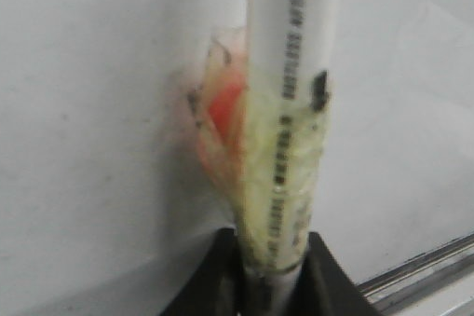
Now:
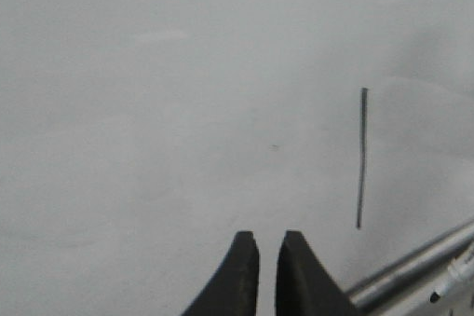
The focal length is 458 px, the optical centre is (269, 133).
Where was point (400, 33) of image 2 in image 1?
out of view
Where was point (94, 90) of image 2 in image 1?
out of view
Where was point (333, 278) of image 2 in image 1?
on the gripper
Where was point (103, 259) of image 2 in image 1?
out of view
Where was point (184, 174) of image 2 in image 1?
out of view
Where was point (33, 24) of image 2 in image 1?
out of view
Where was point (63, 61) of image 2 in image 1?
out of view
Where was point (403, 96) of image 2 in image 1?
out of view
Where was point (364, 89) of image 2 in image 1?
out of view
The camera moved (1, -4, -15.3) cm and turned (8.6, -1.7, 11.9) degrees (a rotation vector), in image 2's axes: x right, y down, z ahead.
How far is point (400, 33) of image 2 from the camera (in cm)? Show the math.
Same point in image 1: out of view, so can't triangulate
Depth ≈ 28.0 cm
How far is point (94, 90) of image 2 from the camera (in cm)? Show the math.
Same point in image 1: out of view, so can't triangulate
Depth ≈ 18.3 cm
